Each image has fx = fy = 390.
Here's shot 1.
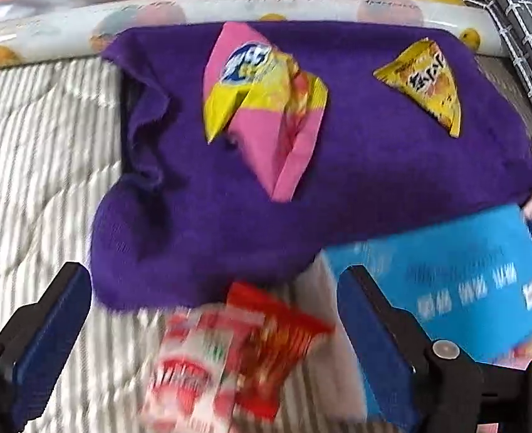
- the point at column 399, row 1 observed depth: 34.0 centimeters
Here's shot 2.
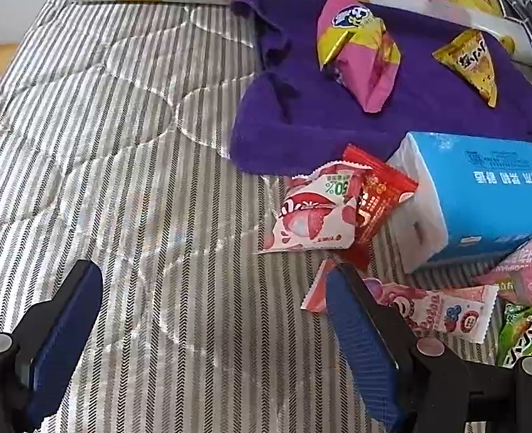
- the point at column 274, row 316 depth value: 23.2 centimeters
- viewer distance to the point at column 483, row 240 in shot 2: 22.5 centimeters
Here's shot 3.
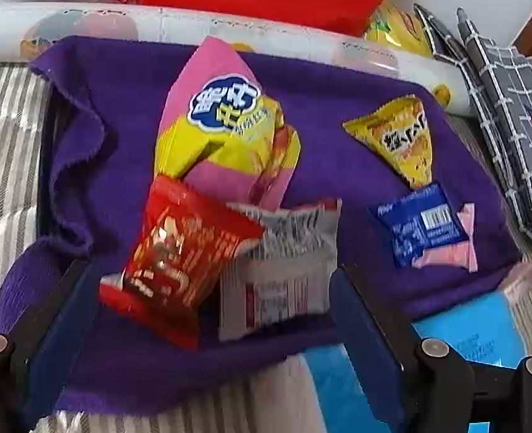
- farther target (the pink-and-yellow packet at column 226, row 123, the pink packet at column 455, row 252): The pink packet
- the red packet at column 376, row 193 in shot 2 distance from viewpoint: 24.7 centimeters
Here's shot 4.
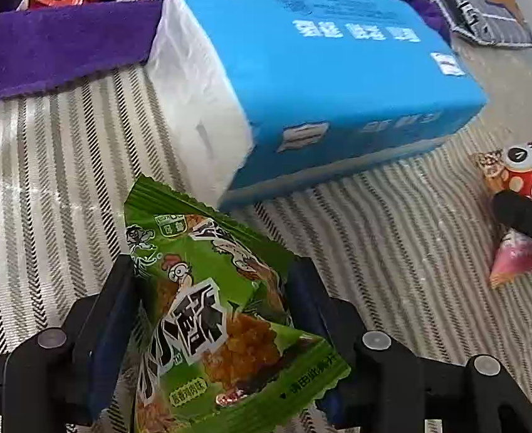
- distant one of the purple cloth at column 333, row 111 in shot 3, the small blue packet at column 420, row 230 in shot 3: The purple cloth
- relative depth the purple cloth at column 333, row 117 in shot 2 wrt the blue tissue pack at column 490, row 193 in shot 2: 8.4 centimeters
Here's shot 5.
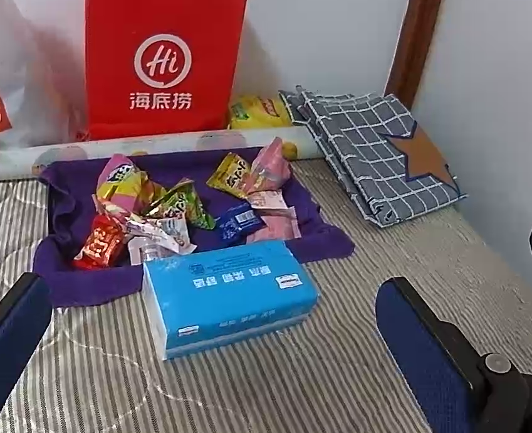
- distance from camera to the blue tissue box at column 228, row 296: 35.2 centimeters
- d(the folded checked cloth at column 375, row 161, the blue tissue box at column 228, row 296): 41.5 centimeters
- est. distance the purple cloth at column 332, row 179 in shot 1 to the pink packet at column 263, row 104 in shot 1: 8.2 centimeters
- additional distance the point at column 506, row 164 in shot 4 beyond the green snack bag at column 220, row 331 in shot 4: 11.5 centimeters
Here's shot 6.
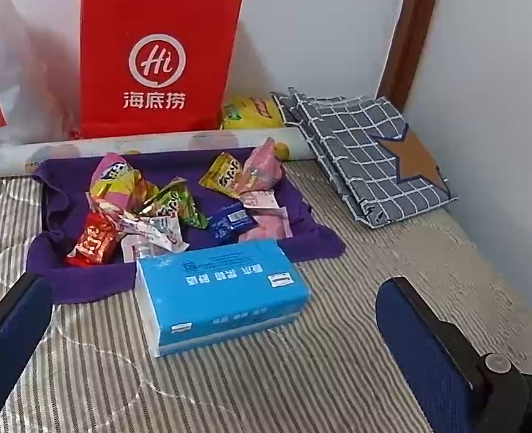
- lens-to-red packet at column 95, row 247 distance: 39.2 centimeters
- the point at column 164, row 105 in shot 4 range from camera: 16.6 centimeters
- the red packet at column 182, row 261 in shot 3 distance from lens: 16.6 centimeters
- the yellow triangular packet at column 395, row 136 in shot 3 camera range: 28.5 centimeters
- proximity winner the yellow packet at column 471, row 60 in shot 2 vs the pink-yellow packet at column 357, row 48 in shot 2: The pink-yellow packet
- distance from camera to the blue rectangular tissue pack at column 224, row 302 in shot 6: 35.0 centimeters
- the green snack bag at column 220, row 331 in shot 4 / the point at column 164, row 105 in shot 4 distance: 11.8 centimeters
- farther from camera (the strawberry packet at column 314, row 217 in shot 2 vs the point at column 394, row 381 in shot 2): The strawberry packet at column 314, row 217 in shot 2
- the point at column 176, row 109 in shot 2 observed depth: 30.4 centimeters
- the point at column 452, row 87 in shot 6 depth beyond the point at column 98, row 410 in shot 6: 45.7 centimeters
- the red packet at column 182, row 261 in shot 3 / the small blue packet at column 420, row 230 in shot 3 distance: 16.4 centimeters
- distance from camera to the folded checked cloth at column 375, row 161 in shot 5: 65.6 centimeters
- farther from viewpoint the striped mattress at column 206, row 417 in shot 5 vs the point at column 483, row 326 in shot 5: The point at column 483, row 326 in shot 5
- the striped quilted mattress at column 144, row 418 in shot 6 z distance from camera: 29.6 centimeters
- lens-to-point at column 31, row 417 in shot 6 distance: 25.9 centimeters
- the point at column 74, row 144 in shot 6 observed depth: 49.2 centimeters
